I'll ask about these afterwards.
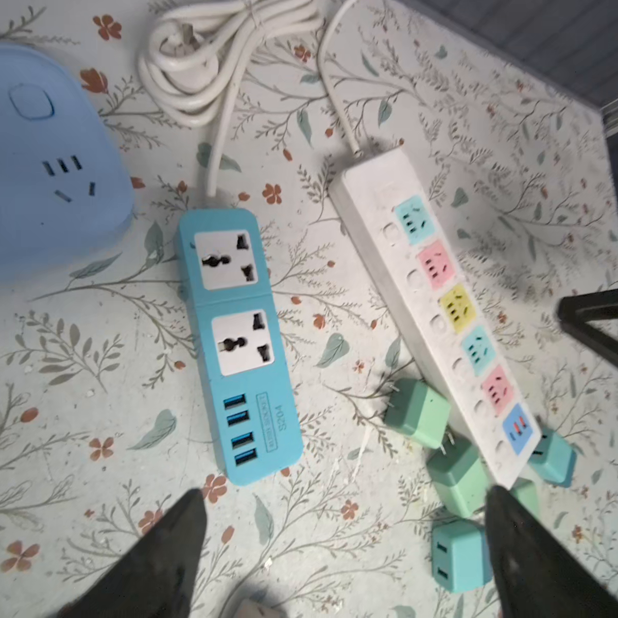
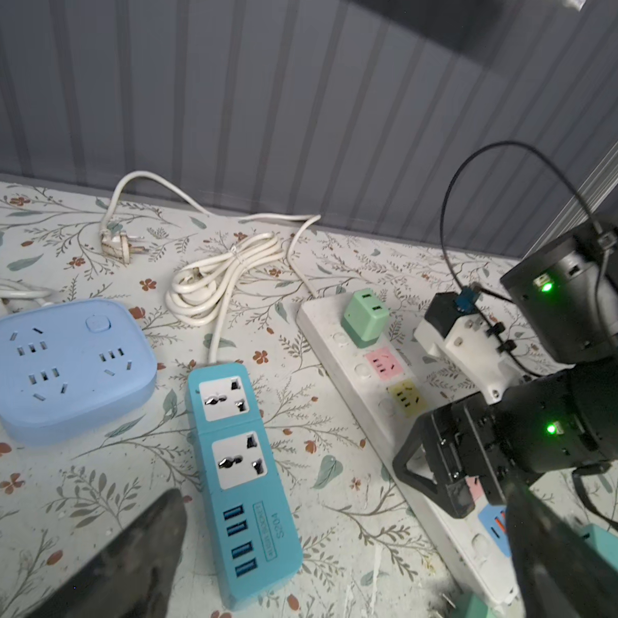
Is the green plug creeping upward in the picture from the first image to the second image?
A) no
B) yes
B
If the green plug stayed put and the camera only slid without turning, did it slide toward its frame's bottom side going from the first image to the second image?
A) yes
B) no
A
